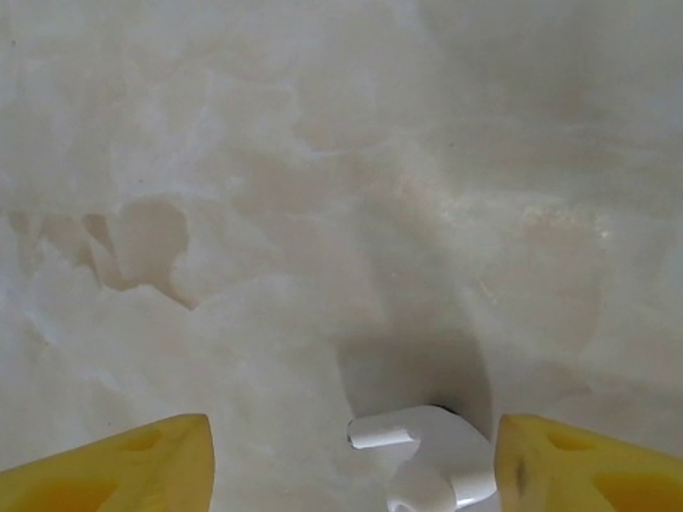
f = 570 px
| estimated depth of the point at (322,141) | 124 millimetres |
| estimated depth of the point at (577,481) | 69 millimetres |
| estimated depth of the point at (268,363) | 137 millimetres |
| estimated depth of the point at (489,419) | 112 millimetres |
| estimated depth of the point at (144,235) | 153 millimetres |
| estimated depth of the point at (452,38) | 108 millimetres |
